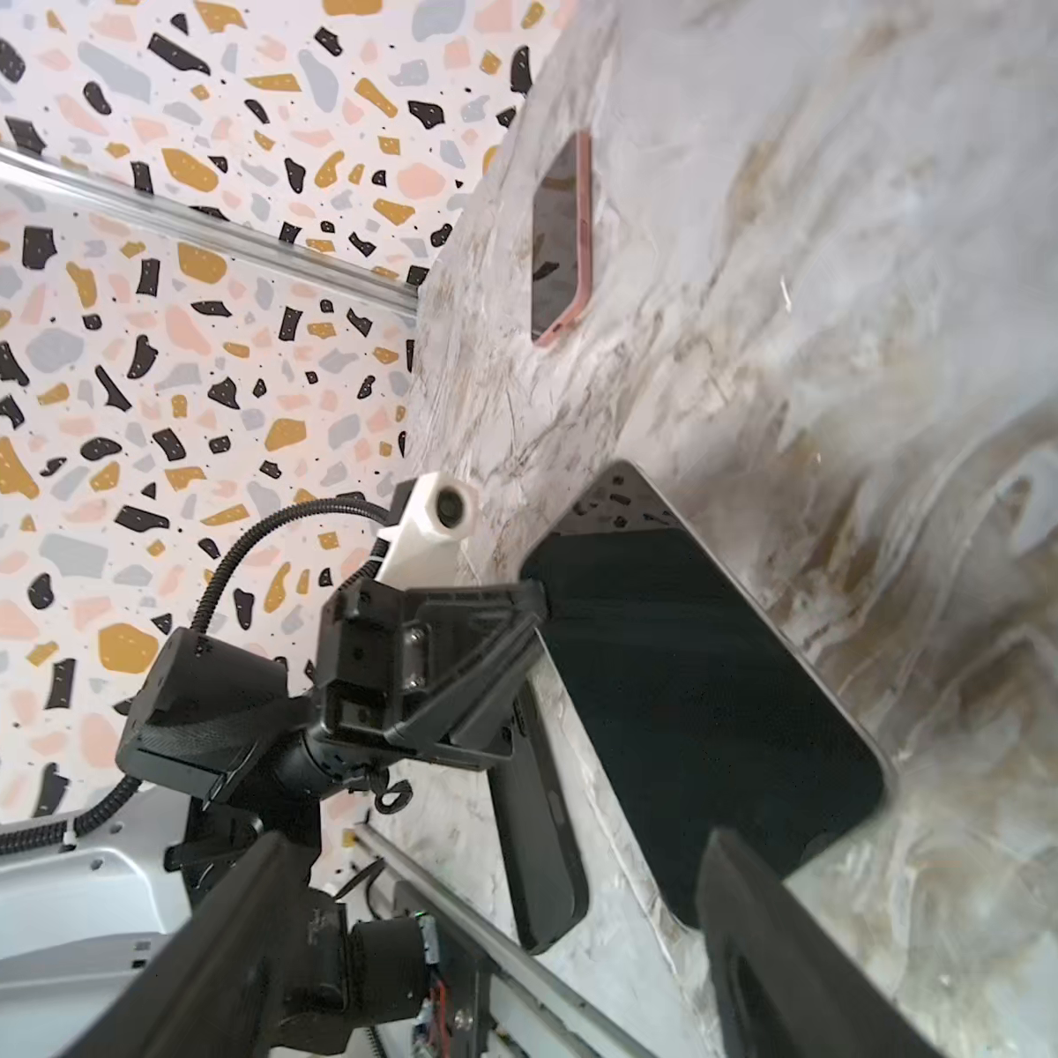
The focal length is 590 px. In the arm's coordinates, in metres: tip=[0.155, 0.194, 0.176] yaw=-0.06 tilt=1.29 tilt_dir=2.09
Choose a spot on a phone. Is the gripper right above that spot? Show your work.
Phone: pixel (701, 696)
Where the gripper would land: (1015, 850)
Gap right in the picture ≈ -0.035 m
Gap up in the picture ≈ 0.038 m
Picture right, in the arm's axes = (cos(yaw), sin(yaw)) = (cos(-0.06), sin(-0.06)) = (0.998, -0.060)
Picture up, in the arm's axes = (-sin(yaw), cos(yaw)) = (0.060, 0.998)
Move = gap right × picture right + gap up × picture up = -0.035 × (0.998, -0.060) + 0.038 × (0.060, 0.998) = (-0.033, 0.040) m
New position = tip + move = (0.155, 0.194) + (-0.033, 0.040) = (0.122, 0.234) m
Distance to move = √((-0.033)² + 0.040²) = 0.052 m
Lined up (within 0.02 m)? 0.052 ≥ 0.02, so no
